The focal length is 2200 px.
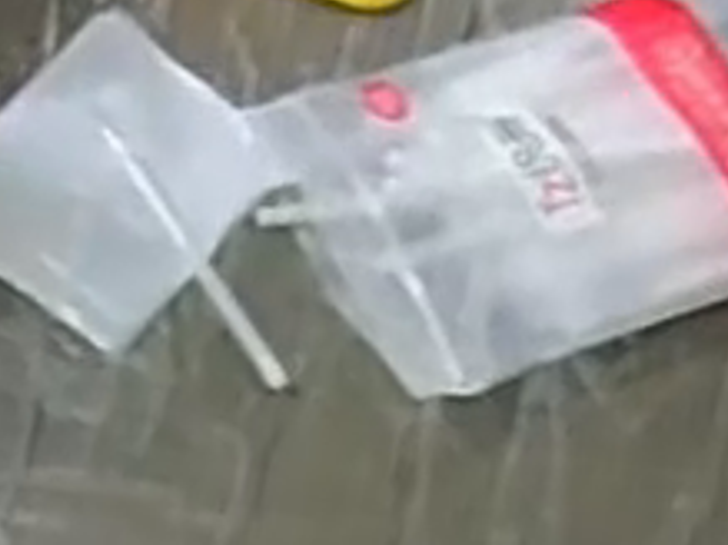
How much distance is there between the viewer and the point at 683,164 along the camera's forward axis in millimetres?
647

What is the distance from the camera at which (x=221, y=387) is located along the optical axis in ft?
2.035

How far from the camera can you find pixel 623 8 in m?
0.689

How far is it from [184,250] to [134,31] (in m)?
0.082

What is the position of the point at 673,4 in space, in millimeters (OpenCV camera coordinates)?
(95, -83, 691)

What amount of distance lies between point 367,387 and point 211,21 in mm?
139

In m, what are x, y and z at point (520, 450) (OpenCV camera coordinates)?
(0.042, 0.049, 0.616)

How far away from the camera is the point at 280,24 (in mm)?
690

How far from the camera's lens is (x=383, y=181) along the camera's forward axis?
2.105ft

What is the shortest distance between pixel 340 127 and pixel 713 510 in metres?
0.152

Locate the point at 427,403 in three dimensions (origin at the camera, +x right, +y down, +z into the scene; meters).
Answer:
(0.017, 0.036, 0.618)

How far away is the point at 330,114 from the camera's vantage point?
65.8 cm

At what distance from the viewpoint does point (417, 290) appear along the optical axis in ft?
2.045

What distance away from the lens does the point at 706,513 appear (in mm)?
612

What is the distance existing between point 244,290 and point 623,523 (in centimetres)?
12.4

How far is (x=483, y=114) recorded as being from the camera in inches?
25.81
